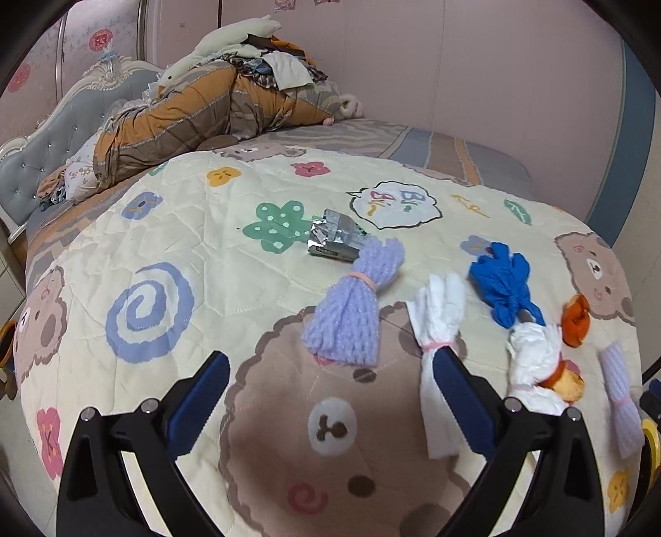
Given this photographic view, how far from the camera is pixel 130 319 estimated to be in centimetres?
19.2

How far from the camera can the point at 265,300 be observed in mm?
240

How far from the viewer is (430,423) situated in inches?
6.03

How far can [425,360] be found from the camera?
17.9cm

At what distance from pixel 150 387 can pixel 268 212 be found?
25.7 centimetres

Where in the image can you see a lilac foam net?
[351,314]

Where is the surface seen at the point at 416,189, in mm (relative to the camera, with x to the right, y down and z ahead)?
(162, -174, 443)

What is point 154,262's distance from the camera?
245 mm

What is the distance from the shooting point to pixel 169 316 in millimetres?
206

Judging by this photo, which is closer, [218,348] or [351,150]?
[218,348]

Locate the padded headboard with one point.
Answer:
(50,136)

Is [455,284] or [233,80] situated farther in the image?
[233,80]

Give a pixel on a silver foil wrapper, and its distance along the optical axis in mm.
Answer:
(335,240), 267 mm

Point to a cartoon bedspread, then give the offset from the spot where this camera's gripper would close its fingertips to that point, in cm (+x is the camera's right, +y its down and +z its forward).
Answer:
(186, 231), offset (-18.8, -9.9, 15.8)

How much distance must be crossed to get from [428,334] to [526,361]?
0.10 m

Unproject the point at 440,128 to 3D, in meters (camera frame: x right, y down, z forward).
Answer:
(0.656, -0.918, 1.223)

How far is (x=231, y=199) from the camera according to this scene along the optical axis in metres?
0.34

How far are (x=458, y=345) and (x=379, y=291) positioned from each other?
0.10 meters

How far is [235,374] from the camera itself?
0.584ft

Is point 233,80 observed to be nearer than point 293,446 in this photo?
No

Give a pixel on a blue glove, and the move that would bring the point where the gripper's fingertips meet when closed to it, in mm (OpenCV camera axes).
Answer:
(504, 281), offset (185, -34, 95)

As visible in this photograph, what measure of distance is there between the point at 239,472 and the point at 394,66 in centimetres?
175.0
